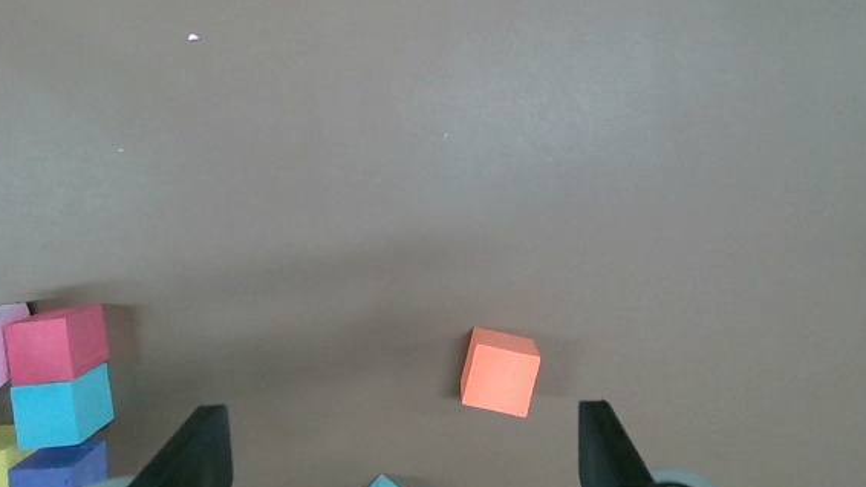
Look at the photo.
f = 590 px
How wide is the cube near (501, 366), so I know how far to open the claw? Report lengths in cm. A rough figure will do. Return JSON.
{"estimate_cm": 6}
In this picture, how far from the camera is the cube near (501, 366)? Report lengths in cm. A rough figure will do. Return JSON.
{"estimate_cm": 55}
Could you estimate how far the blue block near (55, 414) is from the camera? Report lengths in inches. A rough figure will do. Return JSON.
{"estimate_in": 22}
